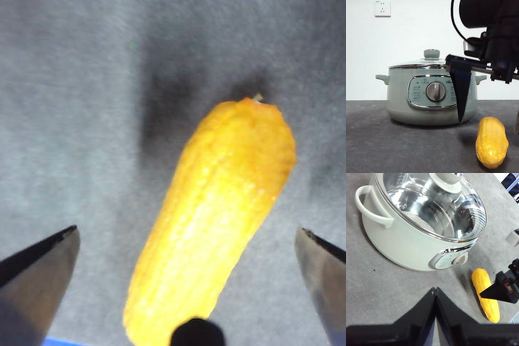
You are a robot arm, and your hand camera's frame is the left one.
Q: How far apart sideways are the gripper tips and the corn located at (212, 220), and in what direction?
A: Right 7mm
